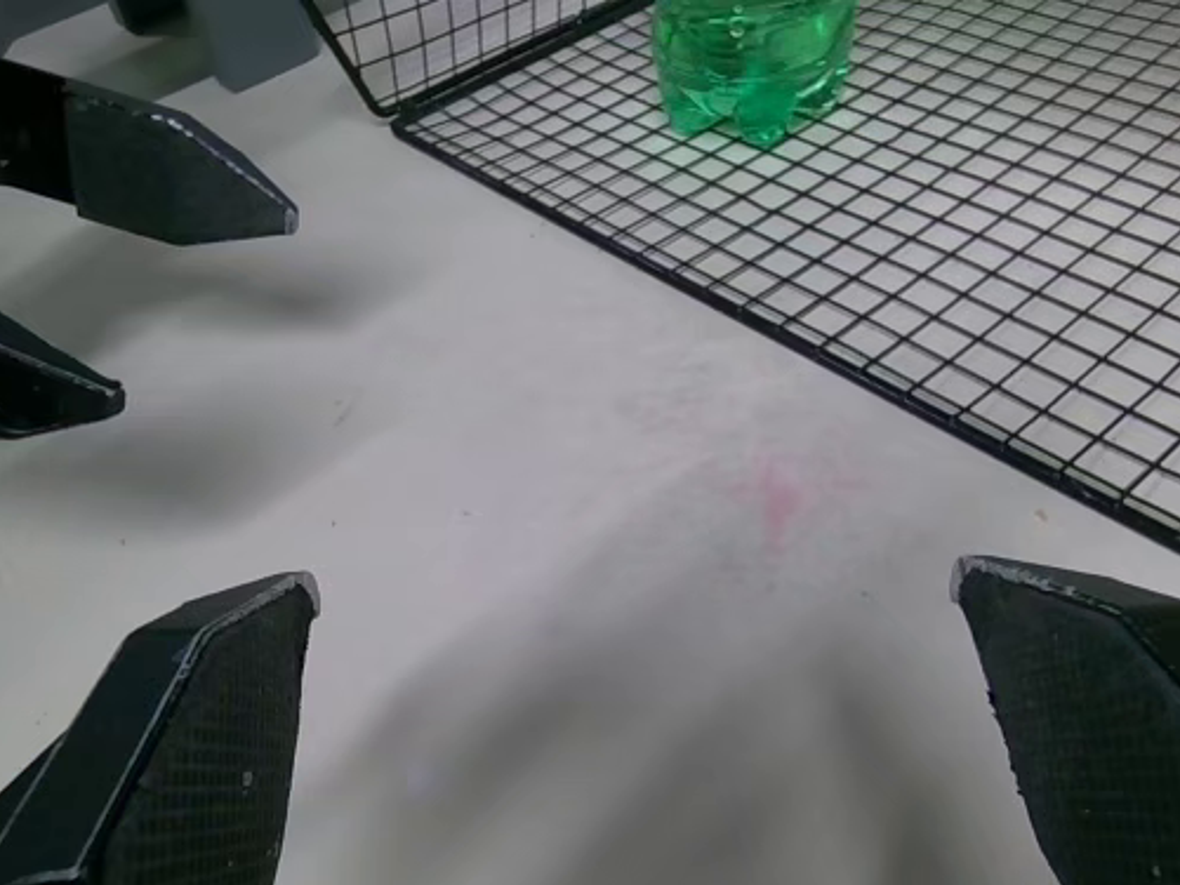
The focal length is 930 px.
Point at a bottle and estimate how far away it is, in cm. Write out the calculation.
Location: (754, 64)
Edge pixels: (658, 74), (844, 74)
Apparent size = 844 - 658 = 186 px
Real size ≈ 5.6 cm
Depth = focal length × real size / apparent size = 930 × 5.6 / 186 = 28.0 cm
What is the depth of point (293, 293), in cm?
26.6
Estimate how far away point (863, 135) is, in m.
0.287
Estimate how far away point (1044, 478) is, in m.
0.194
